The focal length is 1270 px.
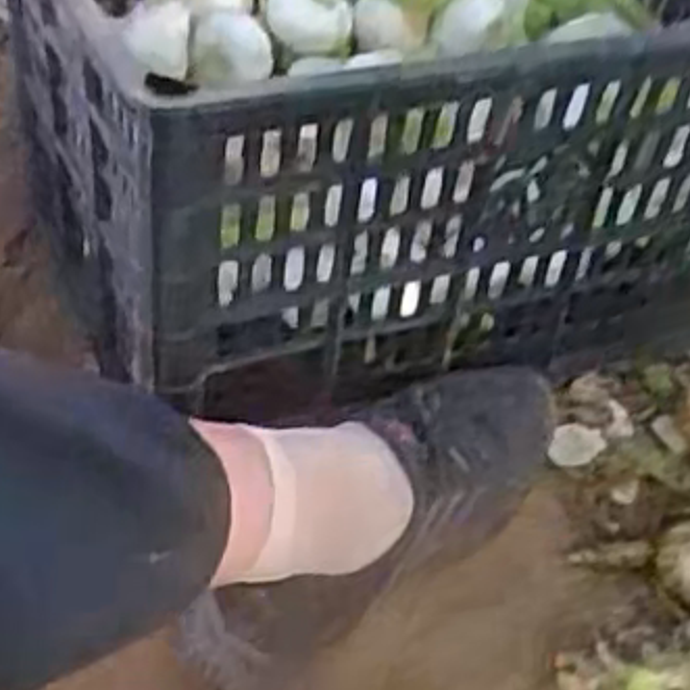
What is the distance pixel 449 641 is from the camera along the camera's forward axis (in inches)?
25.73

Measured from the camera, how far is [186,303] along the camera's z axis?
25.24 inches

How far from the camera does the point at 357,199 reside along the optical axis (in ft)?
2.061

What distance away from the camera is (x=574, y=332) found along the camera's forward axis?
2.520 feet

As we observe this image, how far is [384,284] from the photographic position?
2.235 feet

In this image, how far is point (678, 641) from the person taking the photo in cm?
65.5

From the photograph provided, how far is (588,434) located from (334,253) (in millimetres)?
204

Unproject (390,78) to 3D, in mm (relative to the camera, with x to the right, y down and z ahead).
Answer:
(19, -115, 574)

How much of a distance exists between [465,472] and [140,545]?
216mm

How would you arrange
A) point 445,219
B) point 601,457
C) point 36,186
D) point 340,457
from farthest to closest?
point 36,186
point 601,457
point 445,219
point 340,457

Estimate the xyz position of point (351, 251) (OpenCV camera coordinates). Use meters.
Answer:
(0.003, -0.047, 0.655)

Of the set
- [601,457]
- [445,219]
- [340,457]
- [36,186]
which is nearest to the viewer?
[340,457]

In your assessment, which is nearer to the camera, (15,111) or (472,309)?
(472,309)

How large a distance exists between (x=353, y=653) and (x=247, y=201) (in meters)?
0.232

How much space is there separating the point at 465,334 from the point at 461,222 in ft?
0.275

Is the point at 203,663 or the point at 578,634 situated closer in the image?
the point at 203,663

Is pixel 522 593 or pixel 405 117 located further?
pixel 522 593

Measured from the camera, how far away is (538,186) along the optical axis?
0.677 m

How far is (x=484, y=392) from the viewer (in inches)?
27.53

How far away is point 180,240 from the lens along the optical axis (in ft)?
2.017

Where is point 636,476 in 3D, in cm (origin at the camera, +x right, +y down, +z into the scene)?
(16.8, 7.7, 74.4)

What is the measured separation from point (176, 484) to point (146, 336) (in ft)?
0.618

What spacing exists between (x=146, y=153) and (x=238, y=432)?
0.131 m
